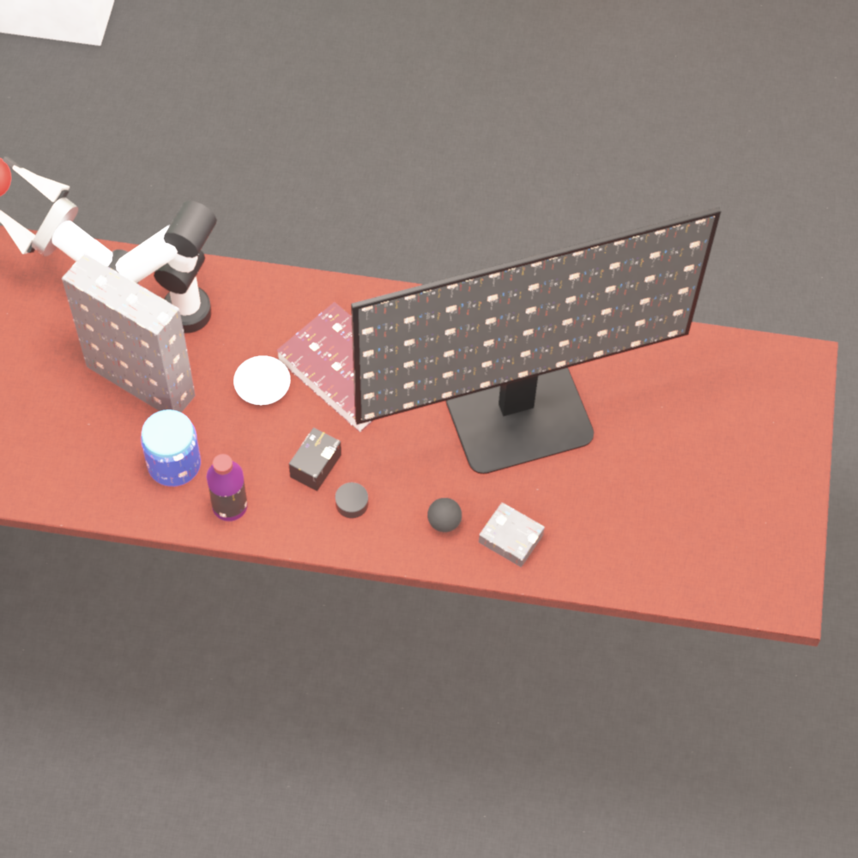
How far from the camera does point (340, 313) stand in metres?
3.241

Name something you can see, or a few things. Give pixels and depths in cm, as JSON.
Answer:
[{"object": "ball", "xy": [444, 515], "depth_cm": 303.7}, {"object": "jar", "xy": [171, 448], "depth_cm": 302.0}]

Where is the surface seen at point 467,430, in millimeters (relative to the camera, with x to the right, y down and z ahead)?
(64, 2, 3161)

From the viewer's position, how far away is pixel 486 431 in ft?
10.371

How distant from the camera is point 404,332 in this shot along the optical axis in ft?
9.233

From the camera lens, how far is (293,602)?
3843 mm

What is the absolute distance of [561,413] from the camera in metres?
3.179

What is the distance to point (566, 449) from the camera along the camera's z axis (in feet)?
10.329

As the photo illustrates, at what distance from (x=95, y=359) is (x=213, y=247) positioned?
1127 mm

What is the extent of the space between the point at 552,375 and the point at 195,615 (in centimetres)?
102.9

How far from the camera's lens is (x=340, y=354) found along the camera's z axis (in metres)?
3.202

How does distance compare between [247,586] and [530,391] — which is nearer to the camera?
[530,391]

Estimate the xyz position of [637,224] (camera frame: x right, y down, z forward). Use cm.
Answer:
(47.4, -46.5, 430.0)

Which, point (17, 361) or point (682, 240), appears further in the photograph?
point (17, 361)

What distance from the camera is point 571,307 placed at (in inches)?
114.48

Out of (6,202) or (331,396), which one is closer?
(331,396)

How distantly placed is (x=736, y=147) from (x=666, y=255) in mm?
1637

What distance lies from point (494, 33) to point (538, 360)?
5.753 feet
